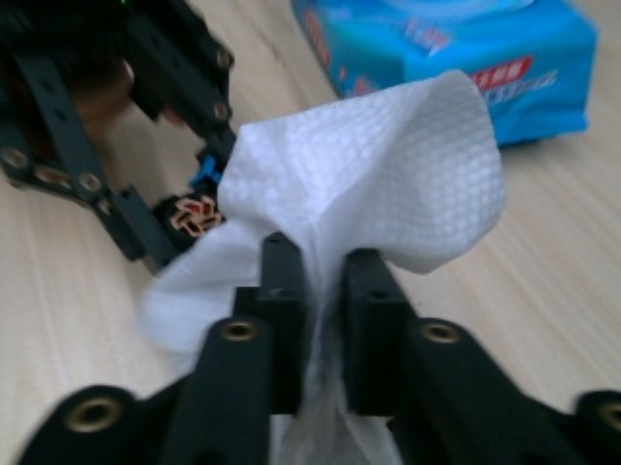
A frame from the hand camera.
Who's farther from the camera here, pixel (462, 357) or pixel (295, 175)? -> Pixel (295, 175)
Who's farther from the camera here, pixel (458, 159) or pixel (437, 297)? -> Pixel (437, 297)
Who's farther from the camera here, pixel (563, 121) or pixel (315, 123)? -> Pixel (563, 121)
